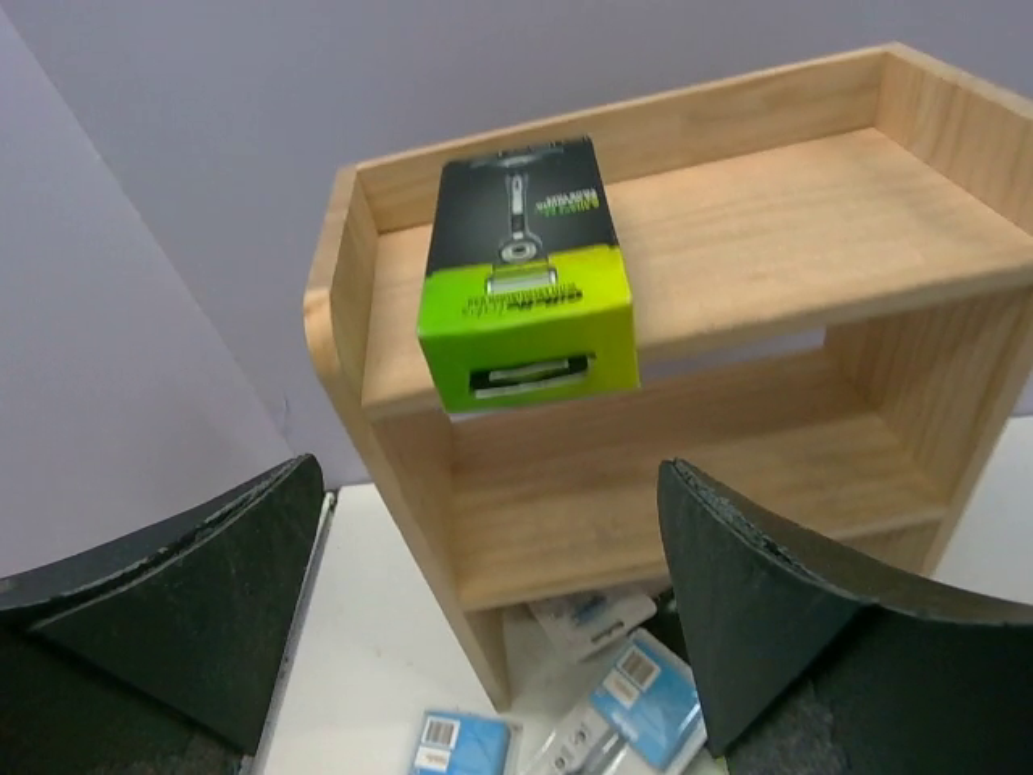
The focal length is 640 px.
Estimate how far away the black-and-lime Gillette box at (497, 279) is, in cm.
30.1
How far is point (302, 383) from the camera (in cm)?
75.7
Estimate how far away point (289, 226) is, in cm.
61.5
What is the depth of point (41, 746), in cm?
6.4
